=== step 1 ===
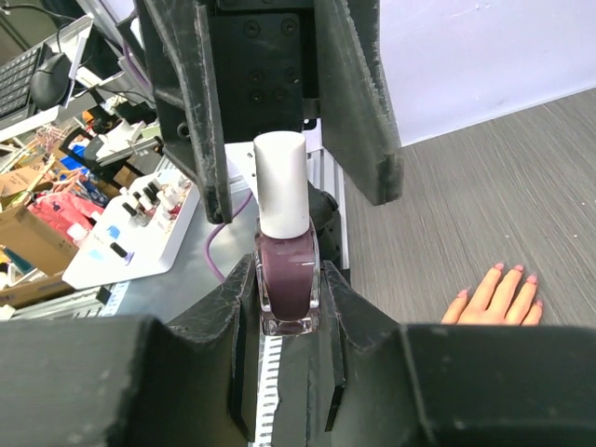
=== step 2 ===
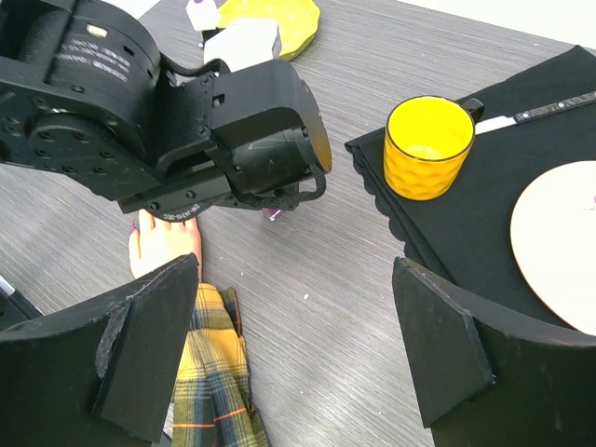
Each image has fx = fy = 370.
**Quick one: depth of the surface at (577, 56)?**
19.2in

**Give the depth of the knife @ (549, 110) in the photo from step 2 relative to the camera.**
17.8in

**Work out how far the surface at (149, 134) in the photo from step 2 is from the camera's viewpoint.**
7.1in

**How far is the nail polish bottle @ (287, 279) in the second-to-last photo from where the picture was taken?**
4.4in

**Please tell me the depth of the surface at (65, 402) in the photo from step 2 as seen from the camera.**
2.6in

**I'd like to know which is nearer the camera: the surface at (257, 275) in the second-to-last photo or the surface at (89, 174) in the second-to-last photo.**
The surface at (257, 275) in the second-to-last photo

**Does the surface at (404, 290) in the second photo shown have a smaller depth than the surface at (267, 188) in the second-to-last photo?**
No

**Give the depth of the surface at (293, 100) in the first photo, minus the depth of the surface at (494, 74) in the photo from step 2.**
-13.7in

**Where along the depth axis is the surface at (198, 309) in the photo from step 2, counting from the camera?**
14.5in

